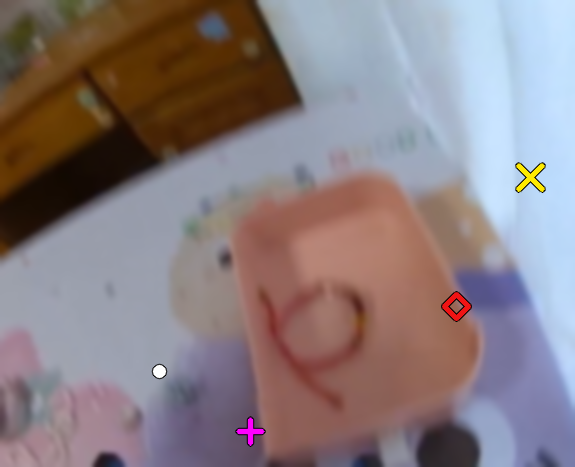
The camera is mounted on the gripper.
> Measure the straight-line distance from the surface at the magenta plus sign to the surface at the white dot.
0.097 m.
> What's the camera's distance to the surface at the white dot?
0.321 m.
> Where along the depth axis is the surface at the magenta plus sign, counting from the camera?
0.268 m.
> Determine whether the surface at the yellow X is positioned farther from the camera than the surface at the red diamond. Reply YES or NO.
NO.
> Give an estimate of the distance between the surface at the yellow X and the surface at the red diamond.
0.088 m.
